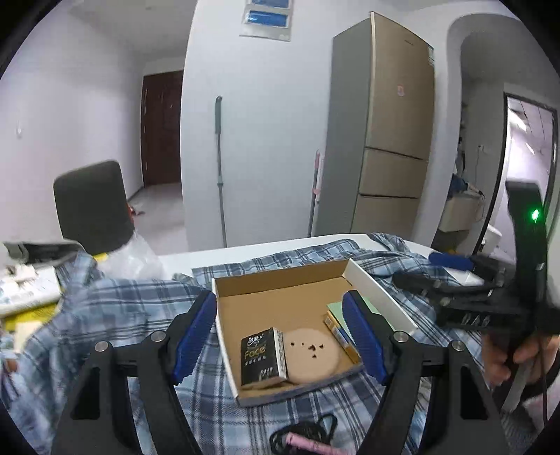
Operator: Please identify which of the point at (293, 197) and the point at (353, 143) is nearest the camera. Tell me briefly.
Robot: The point at (353, 143) sits closer.
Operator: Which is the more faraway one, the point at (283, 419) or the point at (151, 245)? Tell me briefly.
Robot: It's the point at (151, 245).
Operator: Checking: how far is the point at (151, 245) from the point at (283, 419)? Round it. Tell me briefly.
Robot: Looks like 7 ft.
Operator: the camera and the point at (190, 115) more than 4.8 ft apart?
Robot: No
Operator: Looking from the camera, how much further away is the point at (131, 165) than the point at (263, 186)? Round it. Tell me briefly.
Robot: That's about 4 ft.
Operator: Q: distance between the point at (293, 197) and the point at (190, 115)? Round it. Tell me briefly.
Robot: Approximately 3 ft.
